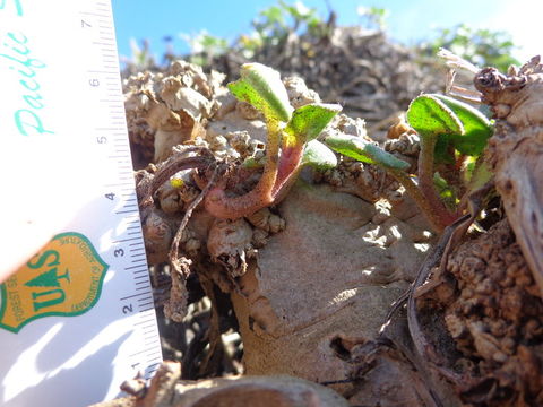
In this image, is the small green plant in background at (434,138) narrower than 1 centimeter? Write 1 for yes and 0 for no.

0

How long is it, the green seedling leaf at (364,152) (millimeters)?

16 millimeters

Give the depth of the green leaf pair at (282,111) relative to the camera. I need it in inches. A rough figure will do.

5 inches

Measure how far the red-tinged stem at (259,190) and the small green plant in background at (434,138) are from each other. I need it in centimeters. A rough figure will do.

3 centimeters

